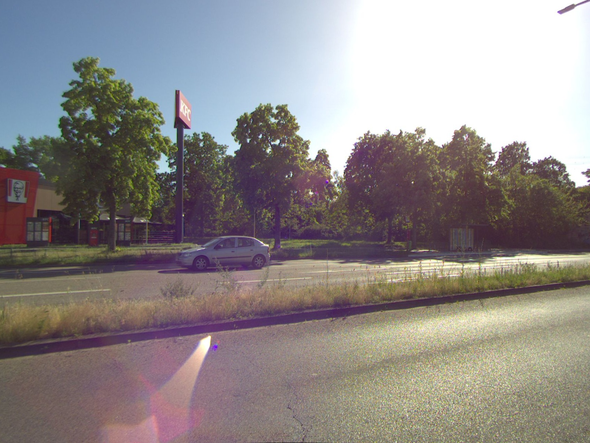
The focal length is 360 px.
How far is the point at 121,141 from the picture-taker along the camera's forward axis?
21.2m

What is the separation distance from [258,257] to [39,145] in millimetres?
59957

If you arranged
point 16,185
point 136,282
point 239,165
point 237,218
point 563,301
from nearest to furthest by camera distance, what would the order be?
point 563,301 < point 136,282 < point 239,165 < point 16,185 < point 237,218

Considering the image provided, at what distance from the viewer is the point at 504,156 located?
7784 cm

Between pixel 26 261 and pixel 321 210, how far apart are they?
137ft

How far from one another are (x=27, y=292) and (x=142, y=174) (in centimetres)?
1544

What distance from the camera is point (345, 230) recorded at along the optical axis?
54.9 metres

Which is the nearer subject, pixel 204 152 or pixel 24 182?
pixel 24 182

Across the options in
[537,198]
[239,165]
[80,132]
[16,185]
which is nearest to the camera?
[80,132]

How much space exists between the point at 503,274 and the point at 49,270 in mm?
15168

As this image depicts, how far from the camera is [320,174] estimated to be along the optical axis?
2532cm

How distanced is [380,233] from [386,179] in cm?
1607

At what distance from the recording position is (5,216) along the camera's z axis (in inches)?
1143

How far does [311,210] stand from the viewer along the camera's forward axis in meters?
55.8

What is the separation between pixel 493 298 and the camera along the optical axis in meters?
8.14

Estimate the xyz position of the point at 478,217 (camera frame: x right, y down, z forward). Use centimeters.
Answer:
(2173, -43, 4300)

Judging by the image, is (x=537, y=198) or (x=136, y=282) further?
(x=537, y=198)

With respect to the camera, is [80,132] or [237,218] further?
[237,218]

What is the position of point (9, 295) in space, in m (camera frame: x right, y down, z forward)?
(-6.04, 1.50, 7.63)

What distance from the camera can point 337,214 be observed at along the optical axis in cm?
5424

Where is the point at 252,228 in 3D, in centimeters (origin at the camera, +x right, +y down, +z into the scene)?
(-639, 102, 5505)

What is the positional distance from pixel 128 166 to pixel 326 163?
15763mm

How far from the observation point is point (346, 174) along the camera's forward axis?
44734 mm
